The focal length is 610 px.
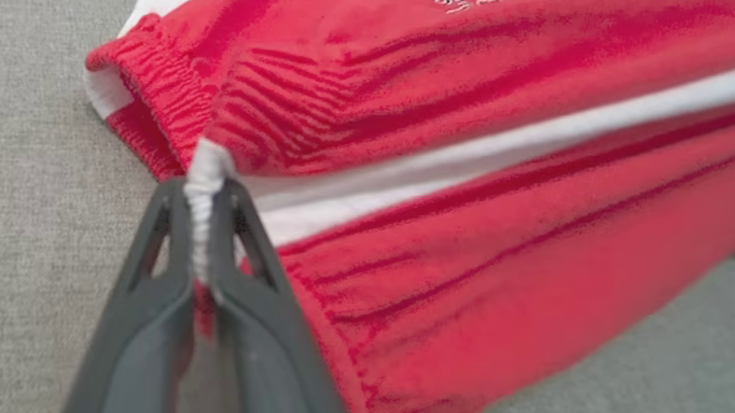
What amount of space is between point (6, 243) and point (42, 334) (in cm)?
2.9

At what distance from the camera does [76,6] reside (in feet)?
0.745

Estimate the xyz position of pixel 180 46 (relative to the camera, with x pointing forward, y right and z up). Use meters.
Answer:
(0.175, -0.056, 0.048)

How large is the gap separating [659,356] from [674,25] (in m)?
0.106

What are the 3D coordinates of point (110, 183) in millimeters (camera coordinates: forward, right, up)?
(174, -77, 6)

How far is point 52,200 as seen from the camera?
16.2 centimetres

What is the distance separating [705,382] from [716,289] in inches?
1.74

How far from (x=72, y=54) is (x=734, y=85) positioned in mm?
198

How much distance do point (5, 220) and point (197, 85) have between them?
0.218ft

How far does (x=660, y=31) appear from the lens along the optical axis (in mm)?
161

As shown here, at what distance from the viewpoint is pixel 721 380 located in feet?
0.729

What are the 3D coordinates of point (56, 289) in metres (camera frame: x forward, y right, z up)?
(0.147, -0.079, -0.022)

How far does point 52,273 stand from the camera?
14.9cm

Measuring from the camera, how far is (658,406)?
0.204 m

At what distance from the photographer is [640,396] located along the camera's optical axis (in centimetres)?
20.4

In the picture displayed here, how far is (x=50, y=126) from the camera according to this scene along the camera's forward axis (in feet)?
0.587

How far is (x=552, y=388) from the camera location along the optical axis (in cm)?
19.2
